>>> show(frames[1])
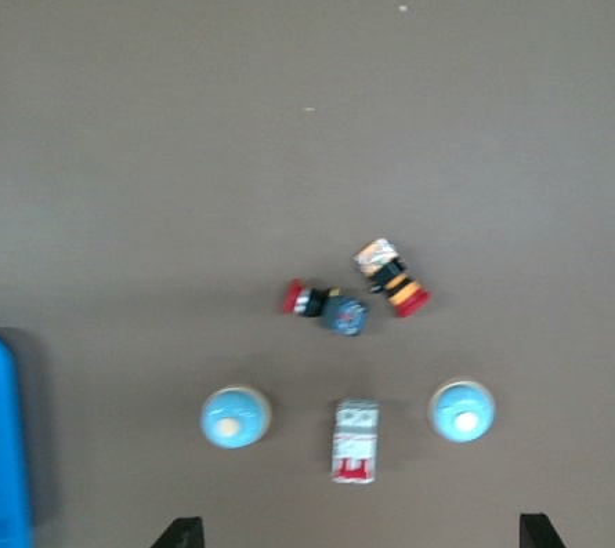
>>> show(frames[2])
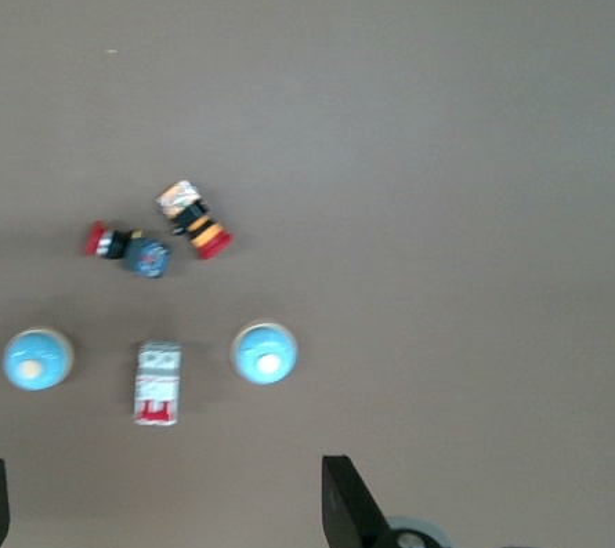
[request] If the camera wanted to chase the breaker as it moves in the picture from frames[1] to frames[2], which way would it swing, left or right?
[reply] left
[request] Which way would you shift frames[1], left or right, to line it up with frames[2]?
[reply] left
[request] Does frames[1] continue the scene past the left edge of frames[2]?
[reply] yes
